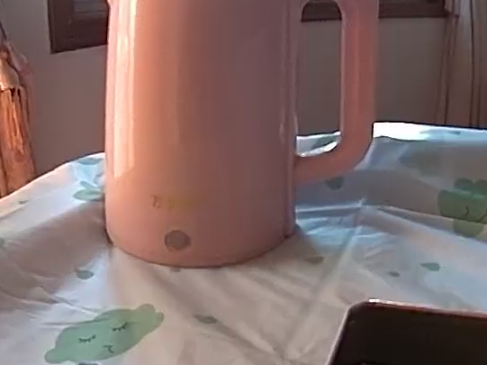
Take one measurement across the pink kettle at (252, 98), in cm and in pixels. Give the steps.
True size ≈ 18.3 cm
Endpoints: (105, 103), (374, 94)
Size in pixels = sqrt((374 - 105)^2 + (103 - 94)^2) = 269 px
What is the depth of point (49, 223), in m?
0.364
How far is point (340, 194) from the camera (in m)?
0.439
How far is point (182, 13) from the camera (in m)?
0.309
